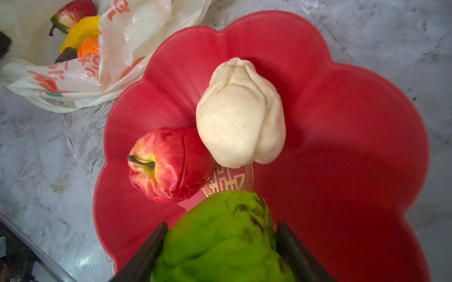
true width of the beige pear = 6 cm
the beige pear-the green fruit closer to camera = the green fruit
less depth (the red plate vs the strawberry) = the red plate
